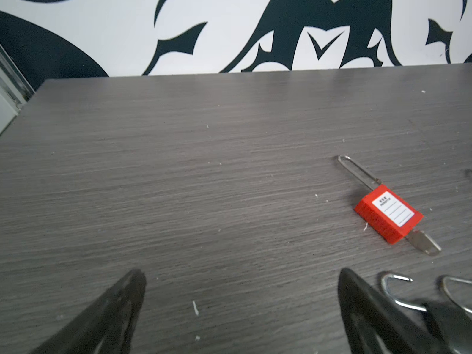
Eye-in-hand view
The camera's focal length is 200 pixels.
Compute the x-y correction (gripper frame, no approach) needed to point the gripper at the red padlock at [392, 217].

Right: 153 millimeters, then down: 41 millimeters

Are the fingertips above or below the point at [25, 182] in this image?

Below

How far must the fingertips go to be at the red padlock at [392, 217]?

Approx. 183 millimeters

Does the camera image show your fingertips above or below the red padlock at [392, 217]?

Below

